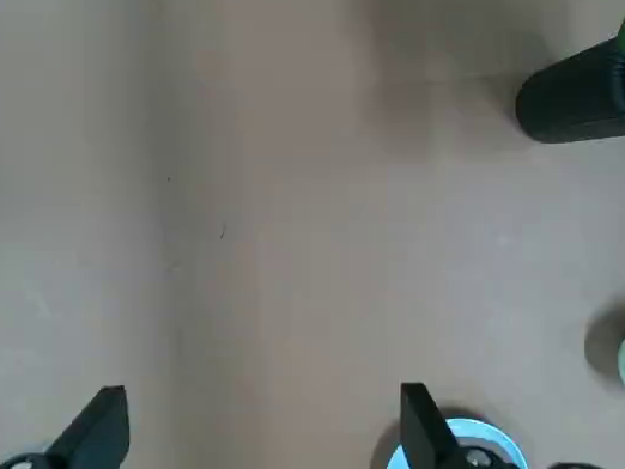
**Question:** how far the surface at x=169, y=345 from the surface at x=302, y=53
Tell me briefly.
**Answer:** Best guess: 42.8 cm.

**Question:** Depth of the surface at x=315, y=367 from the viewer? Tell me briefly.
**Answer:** Maybe 63.8 cm.

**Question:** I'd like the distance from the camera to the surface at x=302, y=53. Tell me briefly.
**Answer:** 59.2 cm, roughly.

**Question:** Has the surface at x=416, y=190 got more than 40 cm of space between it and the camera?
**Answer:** yep

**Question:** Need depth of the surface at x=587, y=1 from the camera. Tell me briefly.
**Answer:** The camera is 59.6 cm from the surface at x=587, y=1.

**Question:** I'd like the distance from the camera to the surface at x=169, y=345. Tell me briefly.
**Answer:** The camera is 62.8 cm from the surface at x=169, y=345.

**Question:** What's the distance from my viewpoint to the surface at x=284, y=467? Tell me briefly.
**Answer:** I'd say 65.2 cm.

